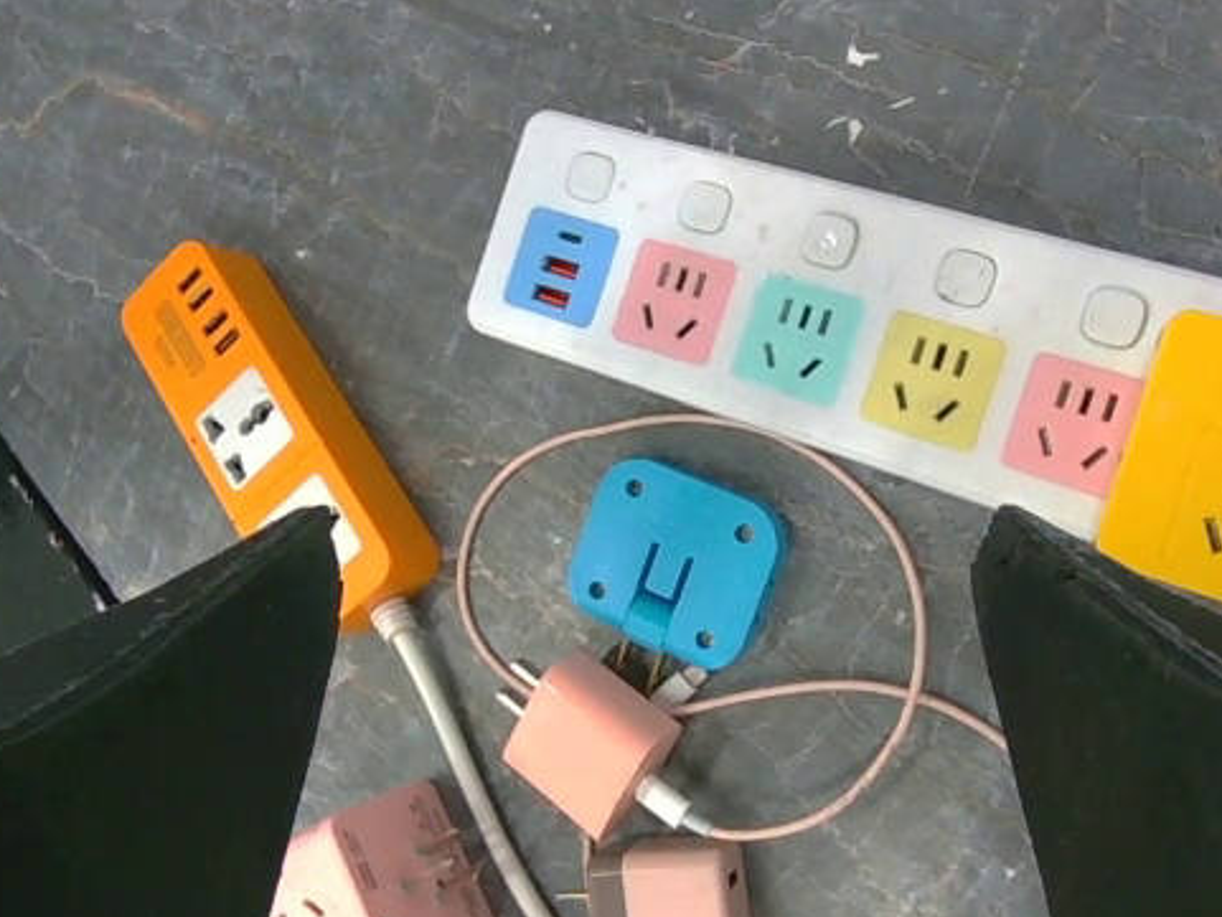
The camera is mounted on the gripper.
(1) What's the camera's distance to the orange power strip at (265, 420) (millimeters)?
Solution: ~397mm
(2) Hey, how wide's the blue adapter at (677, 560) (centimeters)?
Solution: ~7cm
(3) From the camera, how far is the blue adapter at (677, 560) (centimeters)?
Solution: ~35cm
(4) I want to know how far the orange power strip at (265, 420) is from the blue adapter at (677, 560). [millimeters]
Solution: ~161mm
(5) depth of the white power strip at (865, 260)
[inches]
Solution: ~13in
